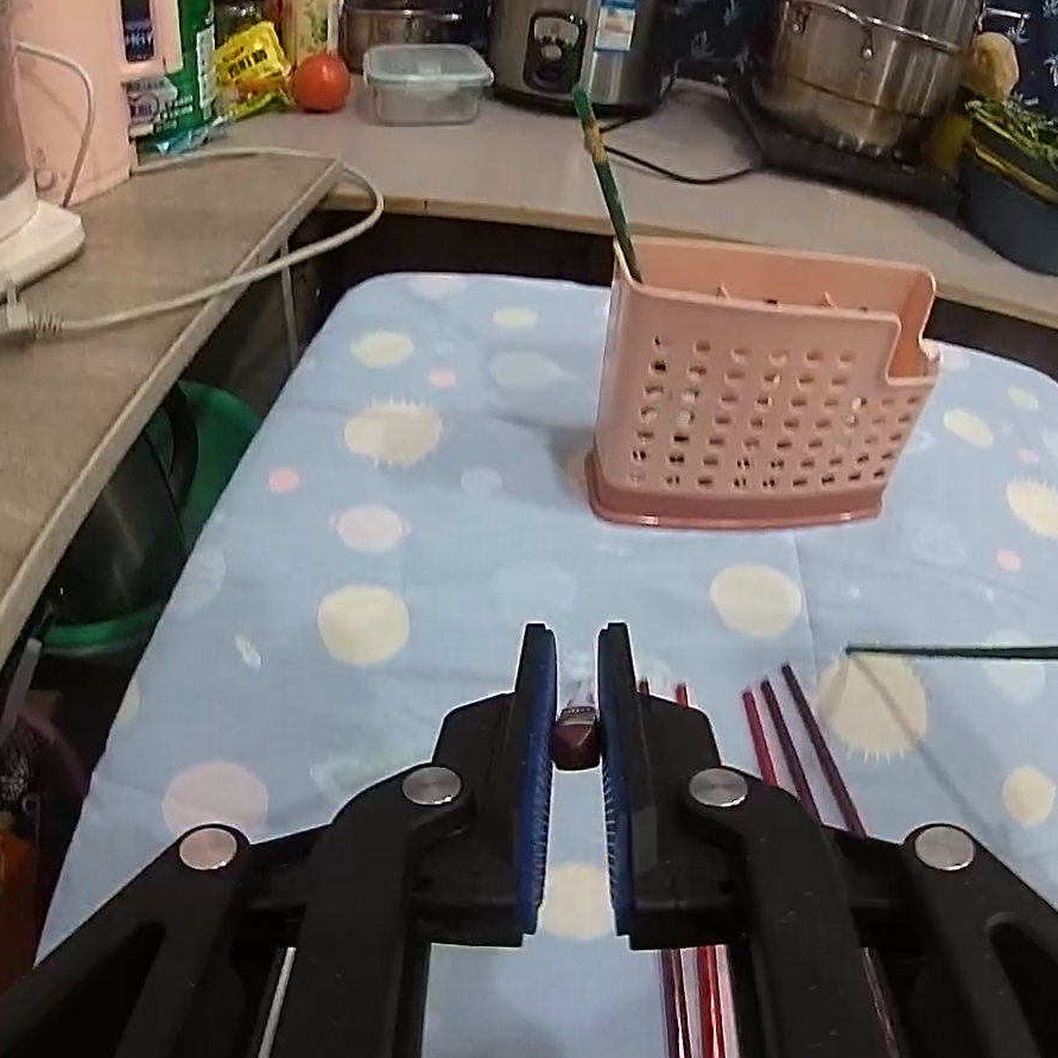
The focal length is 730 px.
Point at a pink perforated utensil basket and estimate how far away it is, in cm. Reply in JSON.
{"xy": [767, 387], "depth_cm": 35.5}
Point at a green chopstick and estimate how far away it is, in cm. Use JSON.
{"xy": [622, 232], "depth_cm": 35.0}
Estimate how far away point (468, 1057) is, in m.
0.198
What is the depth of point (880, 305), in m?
0.401
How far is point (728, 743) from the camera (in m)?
0.313
